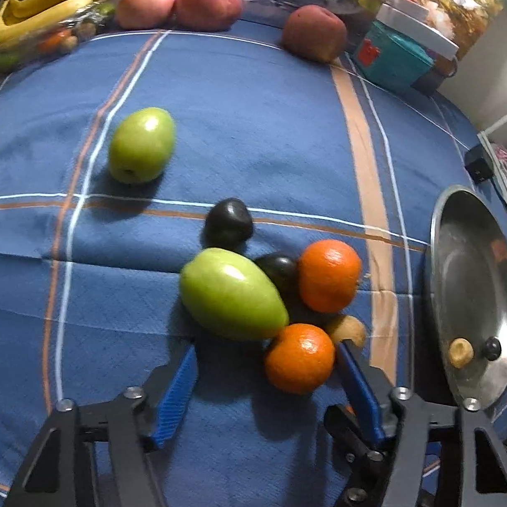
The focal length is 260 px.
Should the camera pan left to bring the steel bowl at pixel (472, 288) to the centre of the shot?
No.
Once the photo is flipped top to bottom, which side of the frame holds the steel bowl at pixel (472, 288), right or left?
Right.
